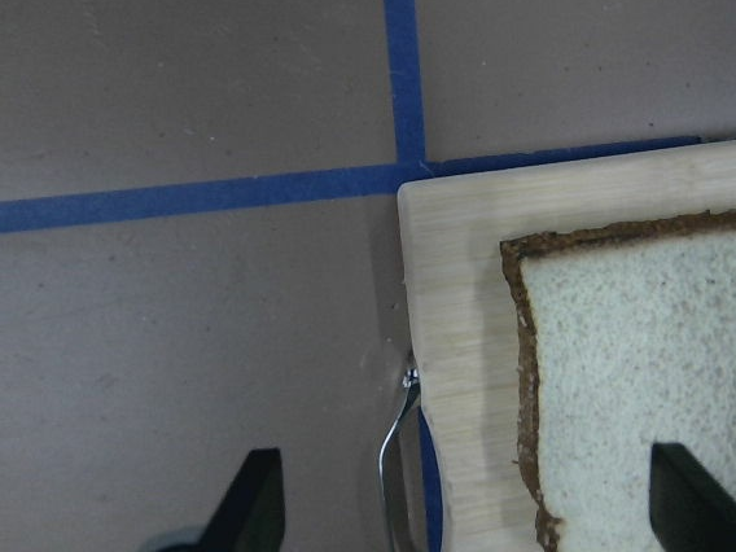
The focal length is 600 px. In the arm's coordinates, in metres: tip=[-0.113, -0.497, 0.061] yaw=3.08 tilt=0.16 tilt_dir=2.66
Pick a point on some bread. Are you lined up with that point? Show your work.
Bread: pixel (664, 328)
Where the gripper would land: (427, 376)
Error right in the picture ≈ 0.078 m
Error up in the picture ≈ 0.019 m
Picture right, in the arm's axes = (cos(yaw), sin(yaw)) = (cos(3.08), sin(3.08)) = (-0.998, 0.062)
Picture up, in the arm's axes = (-sin(yaw), cos(yaw)) = (-0.062, -0.998)
Move = error right * picture right + error up * picture up = 0.078 * (-0.998, 0.062) + 0.019 * (-0.062, -0.998) = (-0.079, -0.014) m
New position = tip + move = (-0.113, -0.497) + (-0.079, -0.014) = (-0.192, -0.511) m
Length of the move = sqrt((-0.079)^2 + (-0.014)^2) = 0.080 m
Lined up (within 0.02 m)? 0.080 >= 0.02, so no
